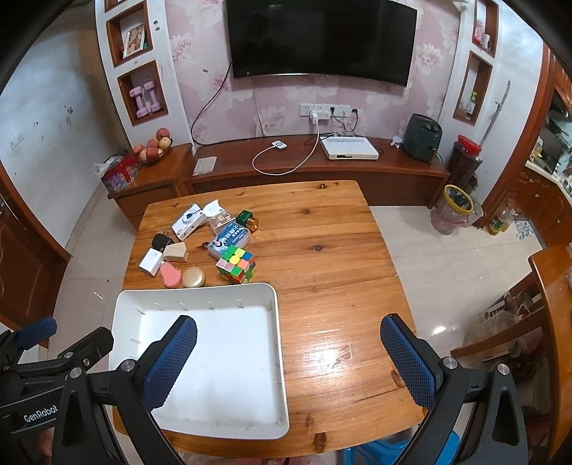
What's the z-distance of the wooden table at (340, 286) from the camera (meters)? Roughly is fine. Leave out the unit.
0.43

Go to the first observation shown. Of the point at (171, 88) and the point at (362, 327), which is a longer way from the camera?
point at (171, 88)

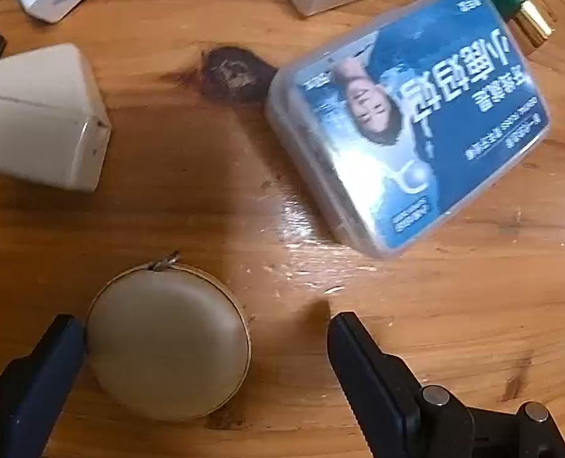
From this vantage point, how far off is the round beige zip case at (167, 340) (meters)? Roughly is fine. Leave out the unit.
0.10

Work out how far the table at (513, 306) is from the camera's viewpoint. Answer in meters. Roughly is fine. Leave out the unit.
0.14

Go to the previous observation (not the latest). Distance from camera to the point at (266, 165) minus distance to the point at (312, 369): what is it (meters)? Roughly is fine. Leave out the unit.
0.80

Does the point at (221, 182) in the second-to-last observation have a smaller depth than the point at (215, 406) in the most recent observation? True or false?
false

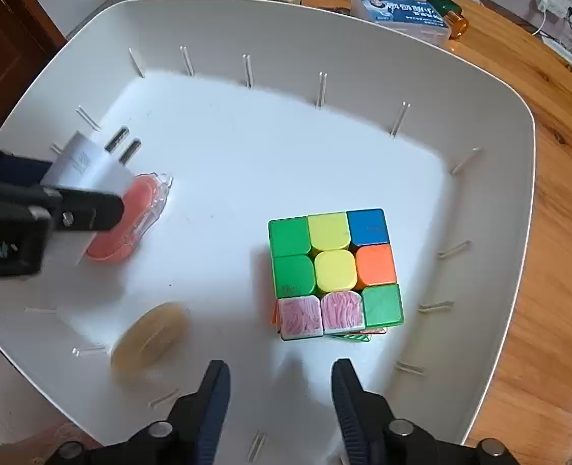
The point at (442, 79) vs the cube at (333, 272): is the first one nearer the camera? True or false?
false

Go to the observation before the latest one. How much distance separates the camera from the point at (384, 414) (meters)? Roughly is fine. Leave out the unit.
0.08

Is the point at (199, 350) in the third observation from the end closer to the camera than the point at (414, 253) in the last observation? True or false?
false

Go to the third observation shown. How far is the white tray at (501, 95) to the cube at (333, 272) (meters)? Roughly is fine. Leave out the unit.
0.14

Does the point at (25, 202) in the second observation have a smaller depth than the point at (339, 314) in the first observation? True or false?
true

